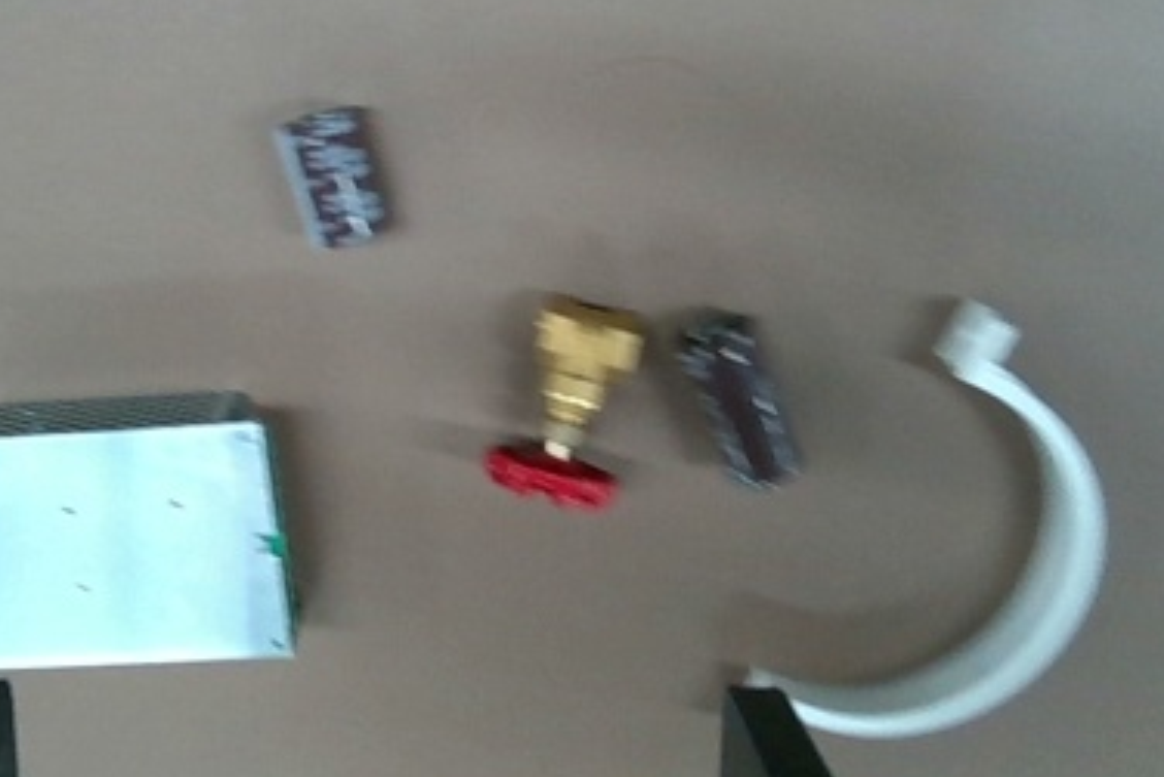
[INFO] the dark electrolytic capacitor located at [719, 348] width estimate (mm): 28
